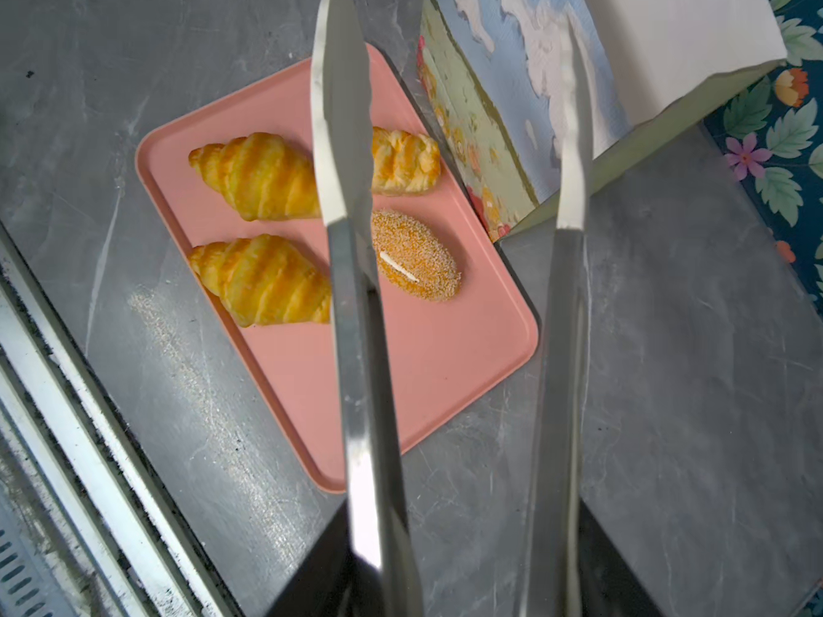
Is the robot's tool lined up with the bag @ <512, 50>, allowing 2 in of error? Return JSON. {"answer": false}
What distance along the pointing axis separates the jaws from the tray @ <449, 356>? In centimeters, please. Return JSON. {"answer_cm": 29.6}
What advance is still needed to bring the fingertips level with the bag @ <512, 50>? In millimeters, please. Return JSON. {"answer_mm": 244}
